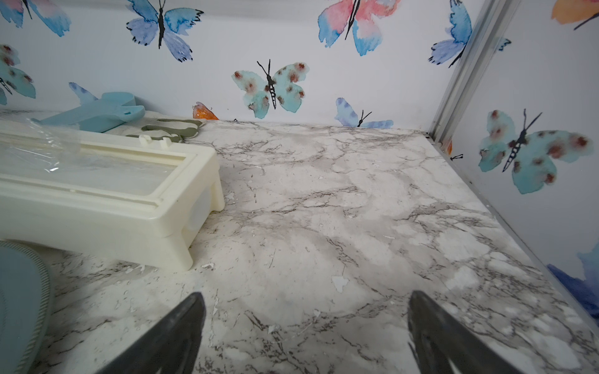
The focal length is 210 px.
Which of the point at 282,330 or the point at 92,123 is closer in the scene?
the point at 282,330

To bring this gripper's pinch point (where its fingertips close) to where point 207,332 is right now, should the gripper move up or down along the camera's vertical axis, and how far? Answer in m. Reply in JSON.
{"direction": "down", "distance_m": 0.056}

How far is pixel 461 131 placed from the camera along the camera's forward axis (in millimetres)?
428

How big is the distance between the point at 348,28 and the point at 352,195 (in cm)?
29.1

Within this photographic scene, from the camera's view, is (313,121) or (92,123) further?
(313,121)

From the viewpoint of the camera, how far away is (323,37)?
38.4 centimetres

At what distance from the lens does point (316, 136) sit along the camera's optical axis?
406mm

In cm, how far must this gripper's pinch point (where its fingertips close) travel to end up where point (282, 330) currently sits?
9.3

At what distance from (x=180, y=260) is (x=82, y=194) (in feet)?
0.277

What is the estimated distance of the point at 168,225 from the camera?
156 millimetres

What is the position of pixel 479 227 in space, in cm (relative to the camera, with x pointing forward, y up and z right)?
(25.7, -4.7, 21.9)

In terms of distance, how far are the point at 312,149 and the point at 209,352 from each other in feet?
0.951

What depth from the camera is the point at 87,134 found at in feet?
0.713

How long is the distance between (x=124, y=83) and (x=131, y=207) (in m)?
0.423

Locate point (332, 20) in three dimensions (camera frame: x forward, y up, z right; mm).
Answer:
(369, 272, 55)

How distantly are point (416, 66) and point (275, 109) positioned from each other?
0.957 ft

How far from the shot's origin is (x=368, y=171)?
0.329 meters

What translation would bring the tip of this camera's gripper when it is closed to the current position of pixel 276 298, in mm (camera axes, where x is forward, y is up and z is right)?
(90, -42, -22)

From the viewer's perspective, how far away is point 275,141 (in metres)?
0.382

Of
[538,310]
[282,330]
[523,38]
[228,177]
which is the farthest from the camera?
[523,38]

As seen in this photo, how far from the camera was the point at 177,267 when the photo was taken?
0.623 feet

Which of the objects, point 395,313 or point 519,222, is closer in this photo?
point 395,313

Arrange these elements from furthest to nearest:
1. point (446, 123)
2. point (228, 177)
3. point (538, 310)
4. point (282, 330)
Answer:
point (446, 123) → point (228, 177) → point (538, 310) → point (282, 330)

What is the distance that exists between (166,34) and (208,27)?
3.14 inches

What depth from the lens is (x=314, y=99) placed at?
448 millimetres

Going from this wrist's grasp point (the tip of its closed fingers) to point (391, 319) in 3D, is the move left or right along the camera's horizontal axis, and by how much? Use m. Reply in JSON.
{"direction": "right", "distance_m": 0.076}

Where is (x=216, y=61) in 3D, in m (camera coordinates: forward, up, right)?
(0.406, 0.226, -0.164)
